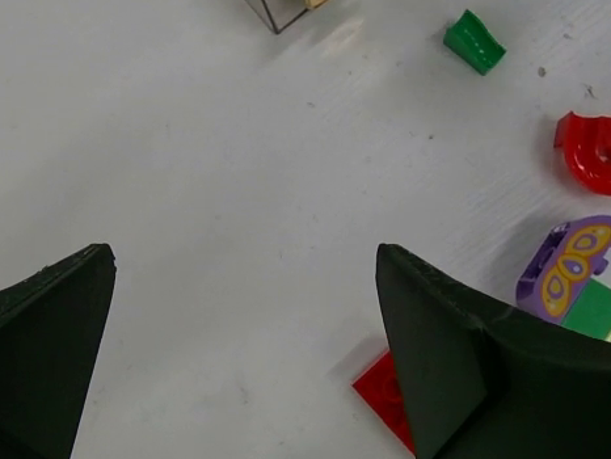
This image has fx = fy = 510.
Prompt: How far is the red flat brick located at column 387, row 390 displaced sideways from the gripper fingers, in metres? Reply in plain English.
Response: I'd say 0.071 m right.

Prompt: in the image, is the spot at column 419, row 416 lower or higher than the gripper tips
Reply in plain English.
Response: The spot at column 419, row 416 is lower in the image.

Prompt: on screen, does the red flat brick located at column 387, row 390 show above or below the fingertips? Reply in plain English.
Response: In the photo, the red flat brick located at column 387, row 390 is below the fingertips.

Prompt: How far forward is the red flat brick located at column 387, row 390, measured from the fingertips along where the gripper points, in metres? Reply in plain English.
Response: Roughly 0.007 m.

